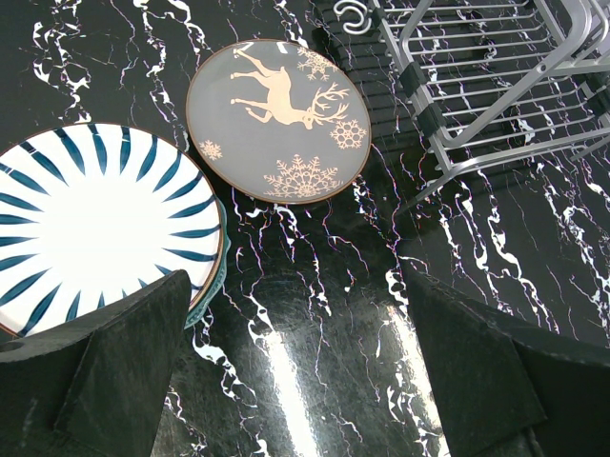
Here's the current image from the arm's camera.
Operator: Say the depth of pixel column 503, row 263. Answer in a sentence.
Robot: The distance between the lens and pixel column 503, row 263 is 48.0 centimetres.
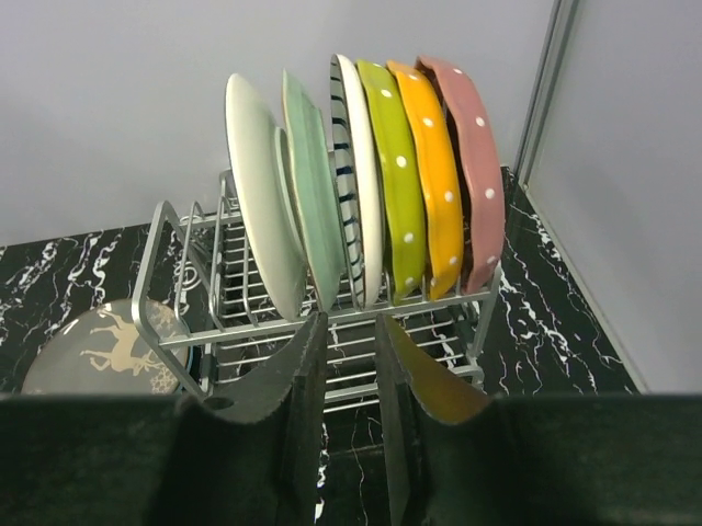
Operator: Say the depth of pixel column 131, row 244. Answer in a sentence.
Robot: The distance between the lens and pixel column 131, row 244 is 73.6 centimetres.
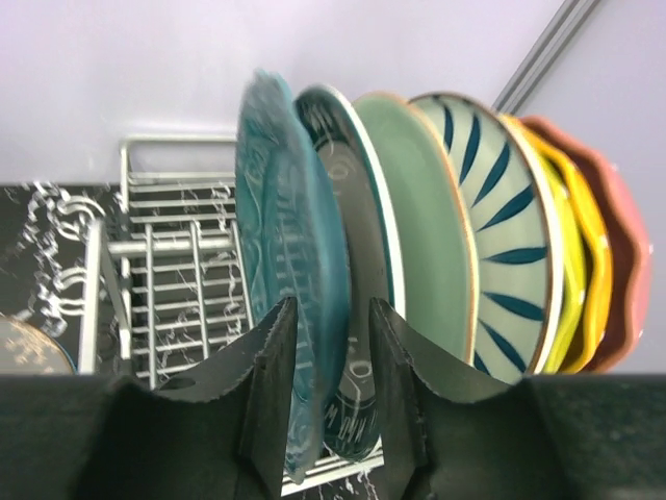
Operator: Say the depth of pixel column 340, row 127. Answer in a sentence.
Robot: The distance between the lens and pixel column 340, row 127 is 17.9 centimetres.
